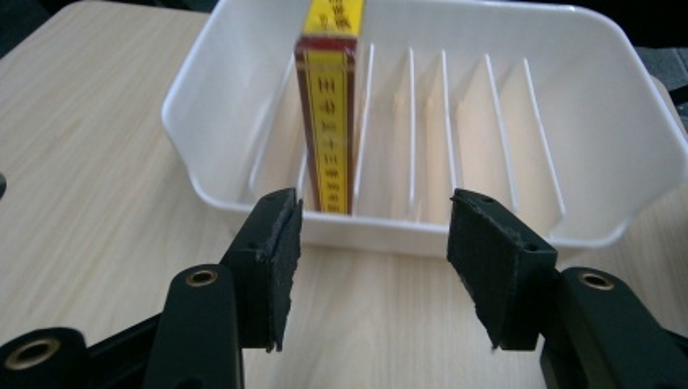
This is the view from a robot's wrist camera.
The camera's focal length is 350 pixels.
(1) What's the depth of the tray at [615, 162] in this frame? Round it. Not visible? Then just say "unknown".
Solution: roughly 18 centimetres
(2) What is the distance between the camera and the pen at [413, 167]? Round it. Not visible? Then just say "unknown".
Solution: unknown
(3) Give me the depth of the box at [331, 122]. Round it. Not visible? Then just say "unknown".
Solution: roughly 16 centimetres
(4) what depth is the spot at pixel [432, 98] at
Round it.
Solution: roughly 26 centimetres
